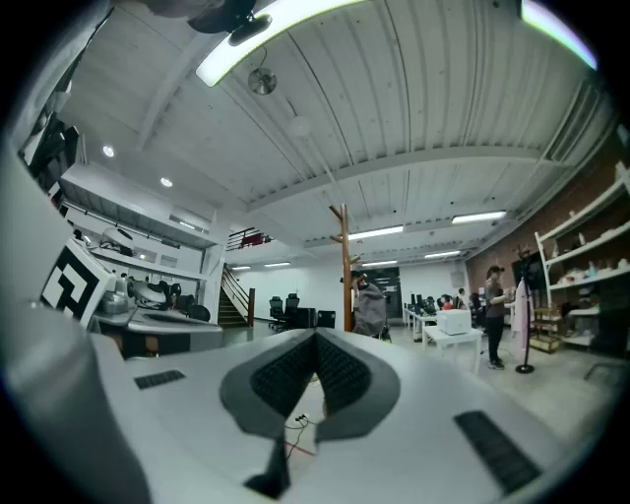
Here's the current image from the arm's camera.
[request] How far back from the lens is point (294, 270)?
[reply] Approximately 5.16m
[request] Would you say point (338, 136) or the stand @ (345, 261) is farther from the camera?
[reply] Point (338, 136)
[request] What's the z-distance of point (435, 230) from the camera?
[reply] Approximately 2.98m
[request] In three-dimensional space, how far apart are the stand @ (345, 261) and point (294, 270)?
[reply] Approximately 4.65m
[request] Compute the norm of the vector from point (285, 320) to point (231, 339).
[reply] Approximately 1.77m
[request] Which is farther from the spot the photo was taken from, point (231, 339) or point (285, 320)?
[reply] Point (285, 320)
